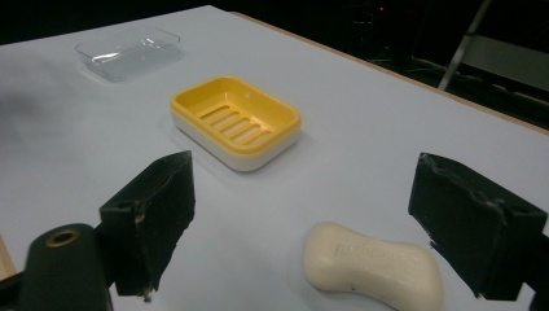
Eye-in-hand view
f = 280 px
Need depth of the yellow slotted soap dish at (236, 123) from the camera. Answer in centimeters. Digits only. 32.0
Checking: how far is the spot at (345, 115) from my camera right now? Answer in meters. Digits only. 0.365
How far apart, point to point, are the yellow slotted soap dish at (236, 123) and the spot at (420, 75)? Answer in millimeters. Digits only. 1725
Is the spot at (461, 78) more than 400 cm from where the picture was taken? no
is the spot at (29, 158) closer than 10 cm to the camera no
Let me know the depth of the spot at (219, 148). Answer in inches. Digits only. 10.5
